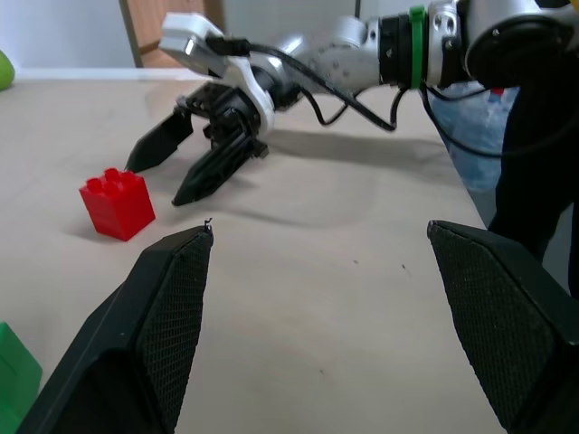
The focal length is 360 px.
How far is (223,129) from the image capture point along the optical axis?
0.289 m

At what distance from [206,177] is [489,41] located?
9.20 inches

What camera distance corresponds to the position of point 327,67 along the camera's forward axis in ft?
1.052

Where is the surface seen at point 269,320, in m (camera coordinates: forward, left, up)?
(0.196, 0.011, -0.056)

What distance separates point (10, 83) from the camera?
630 millimetres

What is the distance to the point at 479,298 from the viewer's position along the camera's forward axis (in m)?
0.077

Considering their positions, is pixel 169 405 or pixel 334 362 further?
pixel 334 362

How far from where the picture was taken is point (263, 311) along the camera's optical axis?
0.202 m

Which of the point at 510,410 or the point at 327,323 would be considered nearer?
the point at 510,410

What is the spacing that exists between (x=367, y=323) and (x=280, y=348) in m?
0.049

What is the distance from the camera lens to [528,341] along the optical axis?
62mm

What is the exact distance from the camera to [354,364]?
17.2 cm

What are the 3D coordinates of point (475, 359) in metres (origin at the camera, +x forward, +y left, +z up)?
(0.079, -0.041, -0.032)

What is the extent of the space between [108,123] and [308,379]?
42.9 centimetres

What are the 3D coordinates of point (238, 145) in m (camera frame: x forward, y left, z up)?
(0.286, 0.041, 0.059)

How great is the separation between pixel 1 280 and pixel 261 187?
19.5cm

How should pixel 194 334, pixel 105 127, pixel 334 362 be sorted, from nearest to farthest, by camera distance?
1. pixel 194 334
2. pixel 334 362
3. pixel 105 127

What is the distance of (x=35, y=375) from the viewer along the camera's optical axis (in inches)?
6.49

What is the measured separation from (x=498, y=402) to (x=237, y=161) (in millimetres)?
253

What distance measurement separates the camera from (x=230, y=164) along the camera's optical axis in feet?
0.940

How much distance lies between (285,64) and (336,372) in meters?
0.258

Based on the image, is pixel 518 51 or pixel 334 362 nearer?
pixel 334 362

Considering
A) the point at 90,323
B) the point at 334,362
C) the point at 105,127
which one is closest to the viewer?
the point at 90,323
